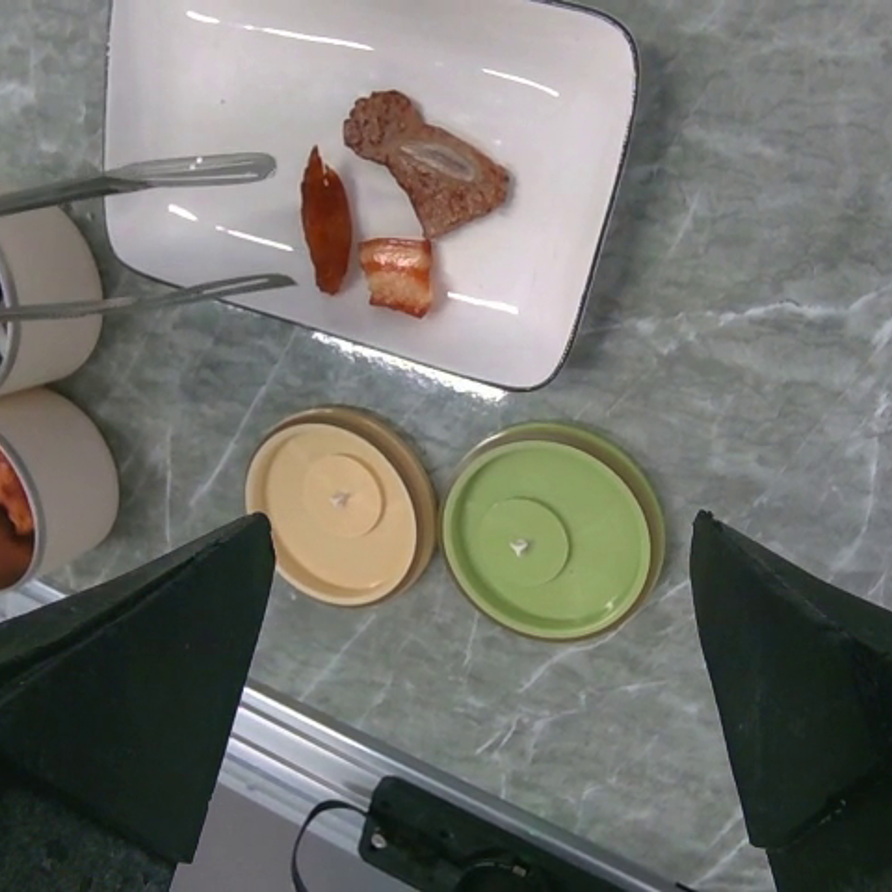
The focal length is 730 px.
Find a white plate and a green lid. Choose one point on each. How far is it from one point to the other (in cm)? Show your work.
White plate: pixel (532, 78), depth ≈ 30.3 cm
Green lid: pixel (545, 528), depth ≈ 36.2 cm
Difference in the image plane ≈ 19.4 cm
Depth difference = 36.2 − 30.3 = 5.9 cm
Total distance = √(difference in the image plane² + depth difference²) = √(19.4² + 5.9²) = 20.3 cm
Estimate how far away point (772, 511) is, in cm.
33.7
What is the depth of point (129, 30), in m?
0.336
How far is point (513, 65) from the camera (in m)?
0.303
